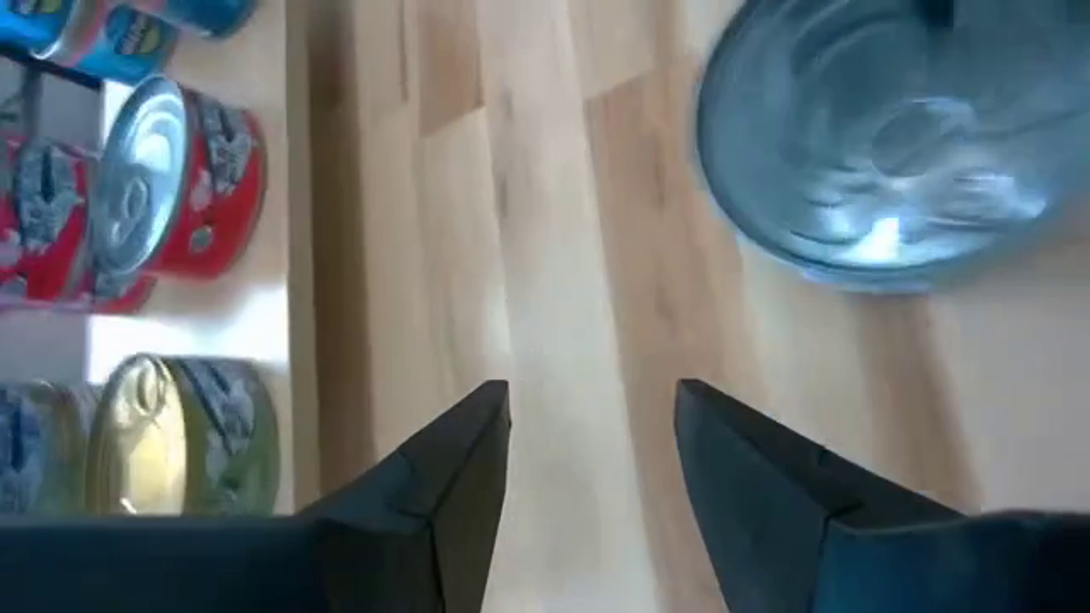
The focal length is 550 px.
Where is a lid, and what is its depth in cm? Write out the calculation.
Position in the image: (142, 164)
Edges: (117, 272), (165, 79)
Size in the image = √((165 - 117)² + (272 - 79)²) = 199 px
Real size ≈ 8.3 cm
Depth = focal length · real size / size in the image = 550 · 8.3 / 199 = 22.9 cm
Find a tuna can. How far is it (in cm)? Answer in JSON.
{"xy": [43, 409], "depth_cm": 24.0}
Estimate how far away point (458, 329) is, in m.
0.226
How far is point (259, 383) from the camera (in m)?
0.218
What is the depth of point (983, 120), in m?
0.129
